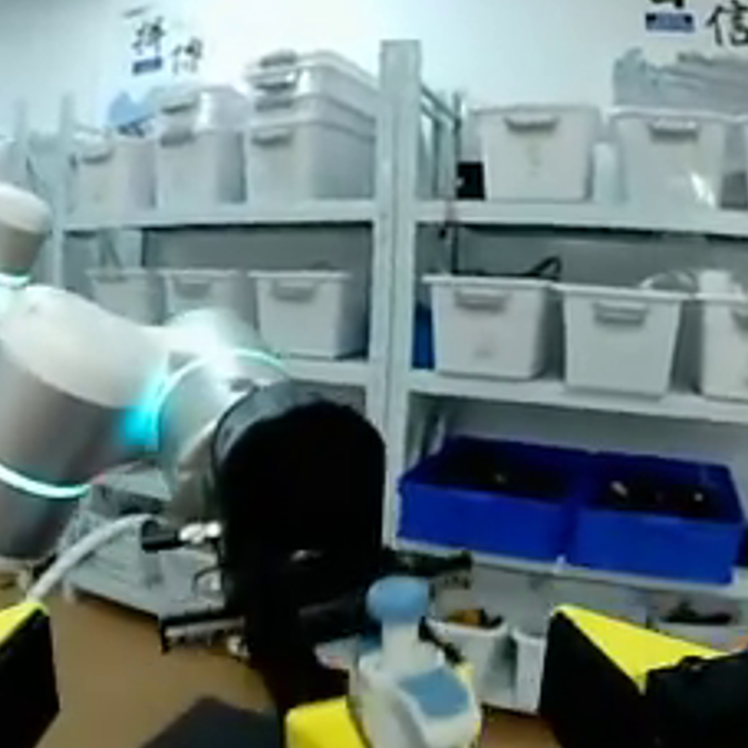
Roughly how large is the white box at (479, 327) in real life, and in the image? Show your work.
Real size ≈ 26.2 cm
Opposite edges: (436, 327), (548, 327)
Size in the image = 548 - 436 = 112 px
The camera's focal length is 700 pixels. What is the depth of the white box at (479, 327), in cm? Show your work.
Distance = focal length * real size / size in the image = 700 * 26.2 / 112 = 163.8 cm
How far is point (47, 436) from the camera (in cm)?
36.5
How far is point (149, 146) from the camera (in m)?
2.094
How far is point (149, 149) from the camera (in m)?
2.104
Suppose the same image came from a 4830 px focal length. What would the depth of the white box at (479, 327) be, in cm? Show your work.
Distance = focal length * real size / size in the image = 4830 * 26.2 / 112 = 1129.9 cm
